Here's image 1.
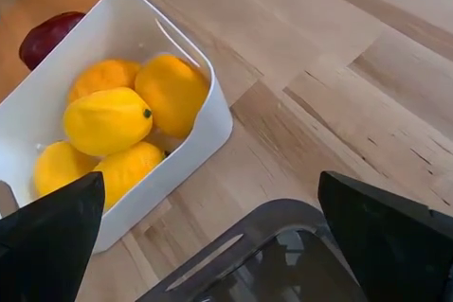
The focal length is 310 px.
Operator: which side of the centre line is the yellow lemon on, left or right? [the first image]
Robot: left
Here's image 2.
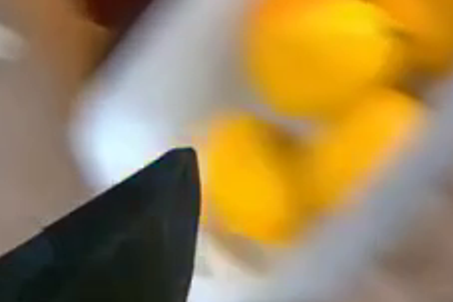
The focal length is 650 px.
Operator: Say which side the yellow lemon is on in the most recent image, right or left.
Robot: right
